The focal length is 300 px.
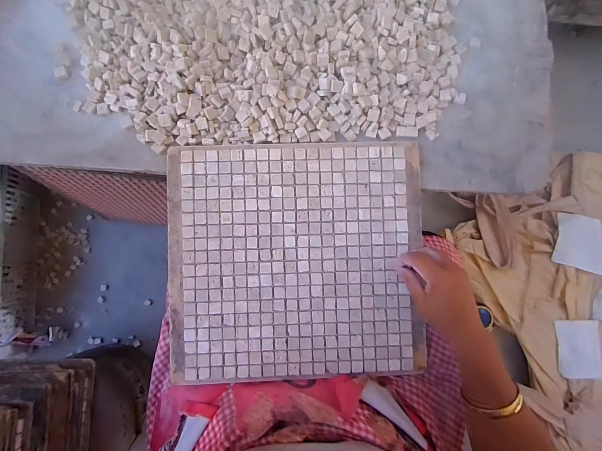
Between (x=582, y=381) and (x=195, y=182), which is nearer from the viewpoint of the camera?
(x=195, y=182)

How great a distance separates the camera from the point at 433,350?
0.417m

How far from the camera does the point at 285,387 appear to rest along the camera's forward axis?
0.395 meters

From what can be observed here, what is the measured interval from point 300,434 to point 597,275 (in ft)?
3.428

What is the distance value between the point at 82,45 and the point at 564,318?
50.70 inches

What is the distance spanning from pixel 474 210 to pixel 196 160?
2.633 ft

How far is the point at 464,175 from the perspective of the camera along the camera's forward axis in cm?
43.8

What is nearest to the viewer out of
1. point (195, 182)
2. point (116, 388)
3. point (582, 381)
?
point (195, 182)

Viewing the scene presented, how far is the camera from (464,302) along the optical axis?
333mm

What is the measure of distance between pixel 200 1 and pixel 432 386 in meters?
0.635

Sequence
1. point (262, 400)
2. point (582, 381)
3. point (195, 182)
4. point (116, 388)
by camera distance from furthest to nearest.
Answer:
point (582, 381)
point (116, 388)
point (195, 182)
point (262, 400)

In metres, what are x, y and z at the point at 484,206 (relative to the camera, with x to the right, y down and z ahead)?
(0.541, -0.055, 0.893)

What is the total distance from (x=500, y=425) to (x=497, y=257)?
62.6 centimetres

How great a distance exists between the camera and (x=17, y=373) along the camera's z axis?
1.468ft

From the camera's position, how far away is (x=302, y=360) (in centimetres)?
41.3

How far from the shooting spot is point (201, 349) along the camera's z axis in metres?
0.413

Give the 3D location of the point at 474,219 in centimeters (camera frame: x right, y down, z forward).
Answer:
(50.6, -1.7, 88.6)

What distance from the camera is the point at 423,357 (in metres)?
0.419

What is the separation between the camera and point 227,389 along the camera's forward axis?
1.332 ft

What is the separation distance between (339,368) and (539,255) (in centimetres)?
81.3

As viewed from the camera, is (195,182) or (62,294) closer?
(195,182)

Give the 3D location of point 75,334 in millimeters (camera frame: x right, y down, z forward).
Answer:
(-623, 302, 841)
